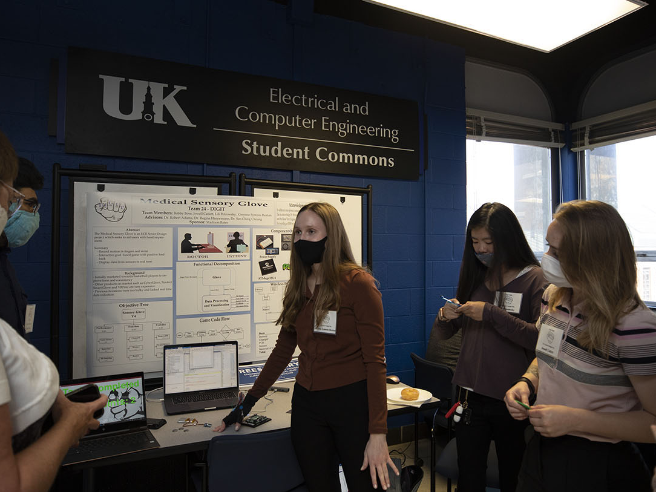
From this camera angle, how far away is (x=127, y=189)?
113 inches

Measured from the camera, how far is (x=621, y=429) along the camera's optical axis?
4.11ft

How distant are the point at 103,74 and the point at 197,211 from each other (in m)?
0.95

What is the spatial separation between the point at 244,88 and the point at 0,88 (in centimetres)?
132

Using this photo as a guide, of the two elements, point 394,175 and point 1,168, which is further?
point 394,175

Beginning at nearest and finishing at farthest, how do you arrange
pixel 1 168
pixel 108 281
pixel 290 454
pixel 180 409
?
pixel 1 168 → pixel 290 454 → pixel 180 409 → pixel 108 281

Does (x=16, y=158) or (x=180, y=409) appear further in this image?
(x=180, y=409)

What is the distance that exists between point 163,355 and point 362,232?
1586 mm

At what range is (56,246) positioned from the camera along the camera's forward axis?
270cm

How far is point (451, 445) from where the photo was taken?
8.33 ft

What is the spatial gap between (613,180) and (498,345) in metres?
3.27

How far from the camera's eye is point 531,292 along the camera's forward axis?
2108mm

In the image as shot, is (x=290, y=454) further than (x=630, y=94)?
No

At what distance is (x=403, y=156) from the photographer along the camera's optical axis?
366 cm

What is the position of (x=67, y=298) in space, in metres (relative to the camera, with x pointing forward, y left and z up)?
(2.76, 1.44, -0.29)

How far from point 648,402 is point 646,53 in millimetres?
4046

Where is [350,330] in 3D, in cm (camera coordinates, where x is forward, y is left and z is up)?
(194, -10, -34)

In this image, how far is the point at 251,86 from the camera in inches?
125

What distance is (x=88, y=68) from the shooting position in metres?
2.79

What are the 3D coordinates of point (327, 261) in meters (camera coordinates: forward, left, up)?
(2.02, 0.00, -0.06)

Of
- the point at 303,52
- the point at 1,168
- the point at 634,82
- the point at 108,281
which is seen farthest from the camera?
the point at 634,82

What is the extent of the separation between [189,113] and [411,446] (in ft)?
9.36

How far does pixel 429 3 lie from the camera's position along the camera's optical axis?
2297mm
